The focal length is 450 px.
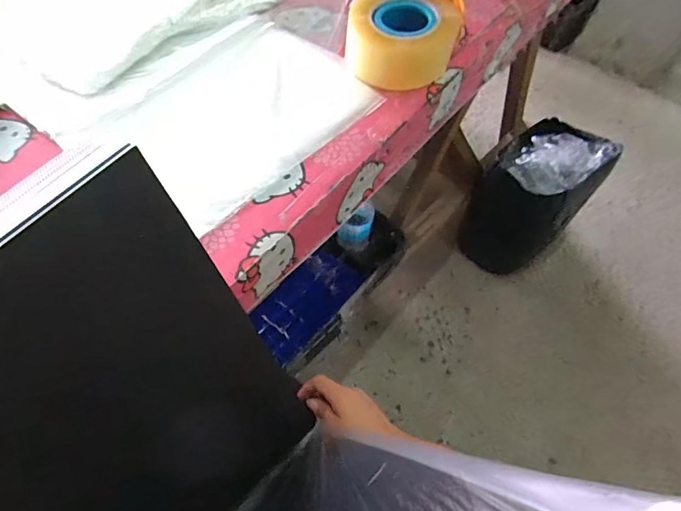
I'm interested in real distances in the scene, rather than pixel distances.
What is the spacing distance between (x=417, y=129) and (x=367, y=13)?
5.68 inches

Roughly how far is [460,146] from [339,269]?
49.2 cm

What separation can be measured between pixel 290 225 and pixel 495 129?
1444mm

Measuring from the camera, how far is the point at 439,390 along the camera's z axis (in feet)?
4.063

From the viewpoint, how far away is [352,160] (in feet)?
1.670

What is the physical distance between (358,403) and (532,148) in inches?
38.21

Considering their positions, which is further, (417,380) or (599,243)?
(599,243)

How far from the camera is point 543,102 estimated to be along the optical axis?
5.928 ft

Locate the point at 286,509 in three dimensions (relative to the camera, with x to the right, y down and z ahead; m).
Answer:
(-0.052, 0.245, 0.411)

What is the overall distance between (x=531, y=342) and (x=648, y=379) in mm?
278

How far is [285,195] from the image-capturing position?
0.478 m

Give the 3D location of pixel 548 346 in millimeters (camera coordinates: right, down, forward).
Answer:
(557, 257, 1323)

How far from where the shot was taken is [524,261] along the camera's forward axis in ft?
4.537

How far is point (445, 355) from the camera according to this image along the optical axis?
1.288 meters

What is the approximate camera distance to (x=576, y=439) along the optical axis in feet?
3.919

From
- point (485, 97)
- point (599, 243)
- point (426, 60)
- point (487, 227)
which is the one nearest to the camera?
point (426, 60)

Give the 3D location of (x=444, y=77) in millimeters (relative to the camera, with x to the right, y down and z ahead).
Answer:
(119, -210, 588)

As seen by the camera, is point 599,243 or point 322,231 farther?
point 599,243

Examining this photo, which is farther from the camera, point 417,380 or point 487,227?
point 487,227

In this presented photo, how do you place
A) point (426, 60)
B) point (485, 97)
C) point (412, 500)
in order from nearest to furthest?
point (412, 500)
point (426, 60)
point (485, 97)

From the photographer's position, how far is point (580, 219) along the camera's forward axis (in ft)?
5.046

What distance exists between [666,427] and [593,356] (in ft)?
0.717

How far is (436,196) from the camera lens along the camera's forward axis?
1.319 m
